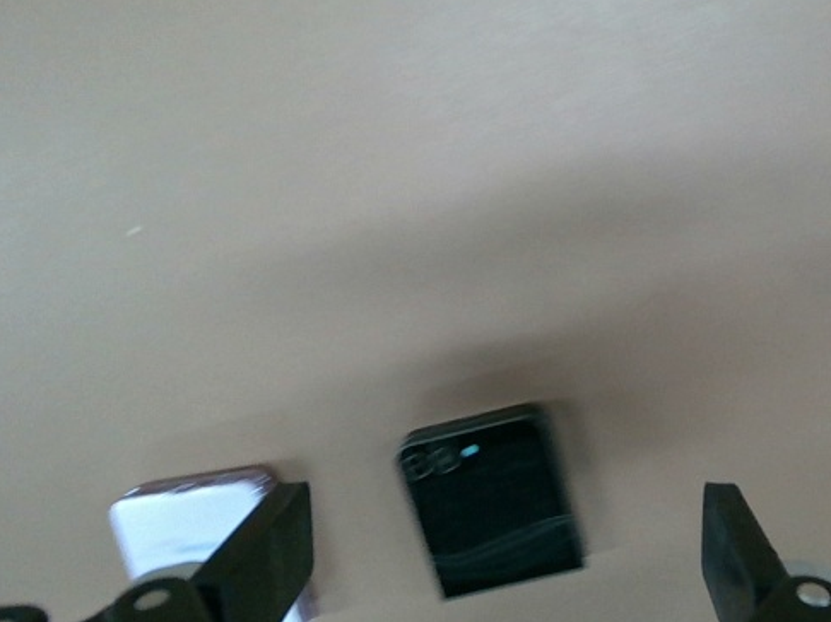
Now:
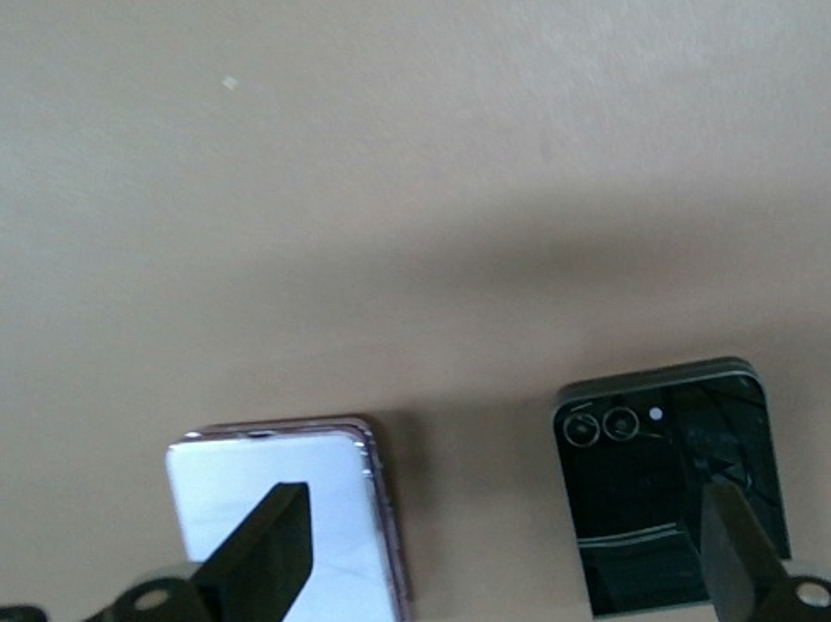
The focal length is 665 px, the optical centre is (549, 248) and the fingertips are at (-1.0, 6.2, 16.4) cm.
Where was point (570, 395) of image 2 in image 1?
[408, 441]
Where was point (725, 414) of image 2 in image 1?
[520, 446]
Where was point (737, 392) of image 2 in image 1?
[527, 430]
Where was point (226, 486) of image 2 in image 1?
[162, 528]
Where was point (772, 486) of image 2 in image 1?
[562, 495]
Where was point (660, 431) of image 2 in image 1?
[476, 462]
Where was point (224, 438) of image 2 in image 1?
[157, 492]
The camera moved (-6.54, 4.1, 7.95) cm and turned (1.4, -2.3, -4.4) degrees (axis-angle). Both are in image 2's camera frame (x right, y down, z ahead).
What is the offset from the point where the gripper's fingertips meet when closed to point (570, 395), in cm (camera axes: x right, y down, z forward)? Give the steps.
In image 1: (408, 441)
Lens distortion: small
Corrected for the turn = (408, 441) rotated by (-1.4, 2.3, 4.4) degrees = (420, 447)
Parallax in x = 420 - 570 = -150 px
Pixels from centre = 420 - 549 = -129 px
Depth = (focal length * move right - pixels from centre * move ahead) / parallax = (665 * (-6.54) - (-129) * 7.95) / (-150) = (-4349.1 - (-1025.55)) / (-150) = -3323.55 / (-150) = 22.2 cm
Right of the camera = (x - centre x) * depth / focal length = (570 - 549) * 22.2 / 665 = 0.7 cm
Down from the camera = (y - centre y) * depth / focal length = (395 - 248) * 22.2 / 665 = 4.9 cm
From the fingertips = (right, down, depth) - fingertips = (0.7, 4.9, 22.2) - (-1.0, 6.2, 16.4) = (1.7, -1.3, 5.8) cm
Is that point where the fingertips would close? no
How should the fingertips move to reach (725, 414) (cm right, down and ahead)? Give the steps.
In image 1: (520, 446)
Lens distortion: small
Corrected for the turn = (520, 446) rotated by (-1.4, 2.3, 4.4) degrees = (531, 462)
Parallax in x = 531 - 725 = -194 px
Pixels from centre = 531 - 549 = -18 px
Depth = (focal length * move right - pixels from centre * move ahead) / parallax = (665 * (-6.54) - (-18) * 7.95) / (-194) = (-4349.1 - (-143.1)) / (-194) = -4206 / (-194) = 21.7 cm
Right of the camera = (x - centre x) * depth / focal length = (725 - 549) * 21.7 / 665 = 5.7 cm
Down from the camera = (y - centre y) * depth / focal length = (414 - 248) * 21.7 / 665 = 5.4 cm
From the fingertips = (right, down, depth) - fingertips = (5.7, 5.4, 21.7) - (-1.0, 6.2, 16.4) = (6.7, -0.8, 5.3) cm
Is that point where the fingertips would close? no
